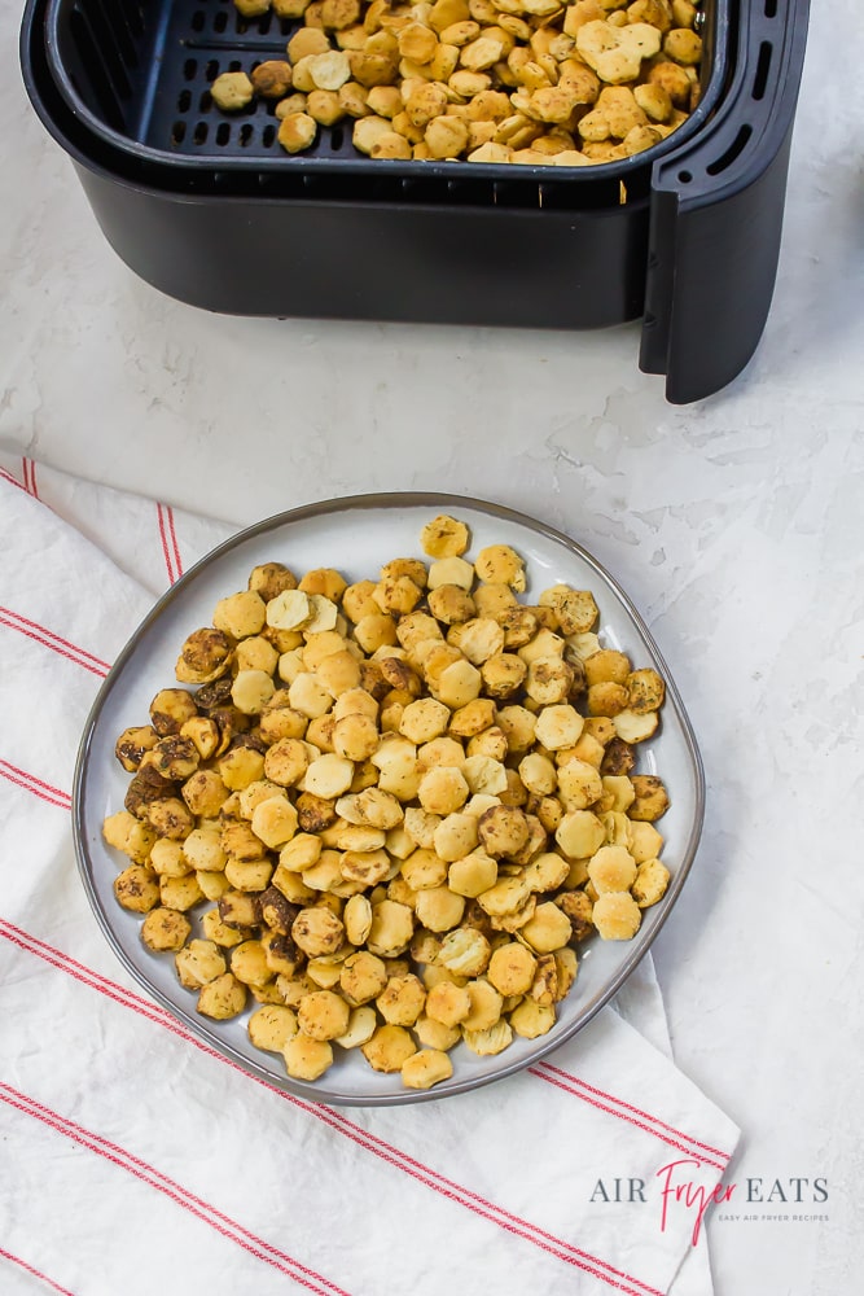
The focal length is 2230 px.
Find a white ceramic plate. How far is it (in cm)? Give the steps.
Location: (359, 556)
Endpoints: (90, 727), (701, 789)
Apparent span = √((701 - 90)² + (789 - 727)²) = 614 px
Actual span ≈ 21.3 cm
Distance = focal length × actual span / apparent span = 2230 × 21.3 / 614 = 77.4 cm
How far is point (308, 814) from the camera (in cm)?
73.8
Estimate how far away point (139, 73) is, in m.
0.819
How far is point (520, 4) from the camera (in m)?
0.800
